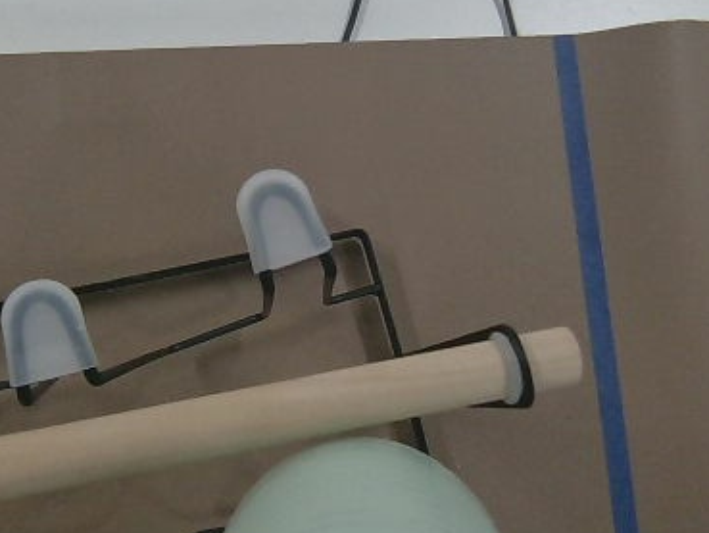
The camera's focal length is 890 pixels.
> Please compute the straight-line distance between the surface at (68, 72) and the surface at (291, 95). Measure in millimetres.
It comes to 100 mm.
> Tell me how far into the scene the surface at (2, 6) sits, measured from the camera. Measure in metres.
Close to 0.490 m.
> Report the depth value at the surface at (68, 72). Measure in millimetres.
386 mm or so.
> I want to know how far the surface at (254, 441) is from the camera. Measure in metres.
The depth is 0.198 m.
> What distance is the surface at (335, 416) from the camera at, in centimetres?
Roughly 20.1 cm from the viewpoint.
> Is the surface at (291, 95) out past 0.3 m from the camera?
yes
